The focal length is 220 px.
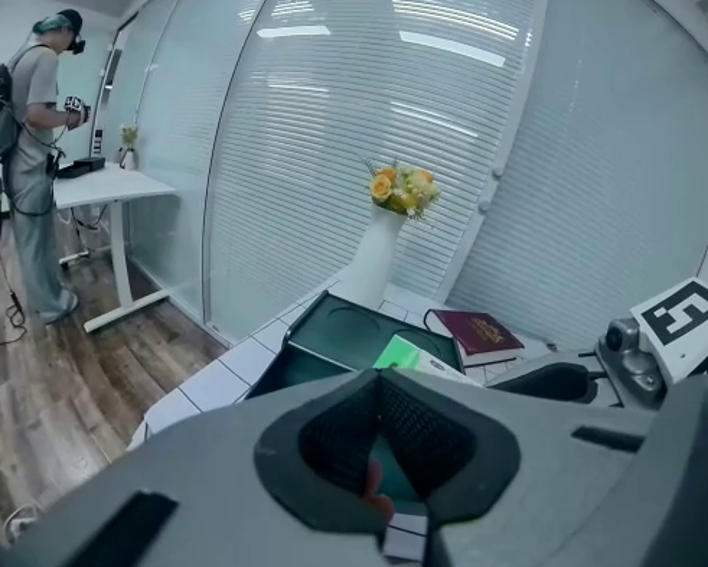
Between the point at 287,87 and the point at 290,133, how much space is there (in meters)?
0.19

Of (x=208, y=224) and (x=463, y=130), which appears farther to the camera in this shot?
(x=208, y=224)

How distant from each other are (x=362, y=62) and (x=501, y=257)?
0.78 metres

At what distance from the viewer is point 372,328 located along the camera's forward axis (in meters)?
0.34

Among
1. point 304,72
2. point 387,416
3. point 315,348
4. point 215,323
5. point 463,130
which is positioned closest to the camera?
point 387,416

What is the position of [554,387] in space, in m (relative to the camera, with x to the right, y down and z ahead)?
(0.166, 0.093, 0.133)

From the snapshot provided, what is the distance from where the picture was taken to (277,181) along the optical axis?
29.54 inches

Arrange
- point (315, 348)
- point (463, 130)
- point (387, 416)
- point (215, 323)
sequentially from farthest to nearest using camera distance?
1. point (215, 323)
2. point (463, 130)
3. point (315, 348)
4. point (387, 416)

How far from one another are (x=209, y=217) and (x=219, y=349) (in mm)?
766

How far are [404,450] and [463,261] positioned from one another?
0.64 m

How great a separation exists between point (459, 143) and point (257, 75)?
83.3cm

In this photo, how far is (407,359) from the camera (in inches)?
6.03

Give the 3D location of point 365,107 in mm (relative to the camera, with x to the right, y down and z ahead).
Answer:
(27, -557, 565)

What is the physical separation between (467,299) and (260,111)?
1043 mm

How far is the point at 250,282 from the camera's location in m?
0.96

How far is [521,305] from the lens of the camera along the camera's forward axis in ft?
2.00

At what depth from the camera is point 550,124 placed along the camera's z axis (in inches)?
15.55

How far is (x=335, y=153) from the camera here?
64.8 centimetres

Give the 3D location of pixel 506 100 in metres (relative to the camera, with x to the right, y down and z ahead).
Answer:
(0.438, -0.531, 0.415)

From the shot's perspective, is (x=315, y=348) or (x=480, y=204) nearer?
(x=315, y=348)

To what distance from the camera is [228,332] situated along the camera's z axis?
3.830 ft

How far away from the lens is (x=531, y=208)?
0.51m
